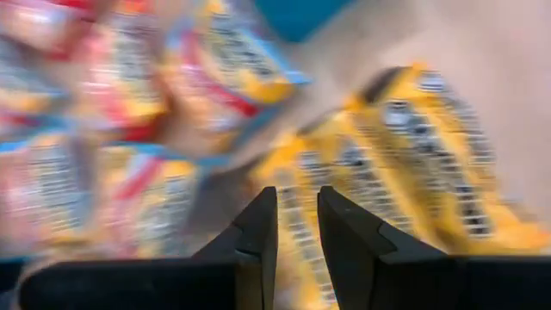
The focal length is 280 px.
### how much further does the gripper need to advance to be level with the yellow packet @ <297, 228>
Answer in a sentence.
Along the gripper's pointing direction, the yellow packet @ <297, 228> lies ahead of the fingertips by 1.8 in.

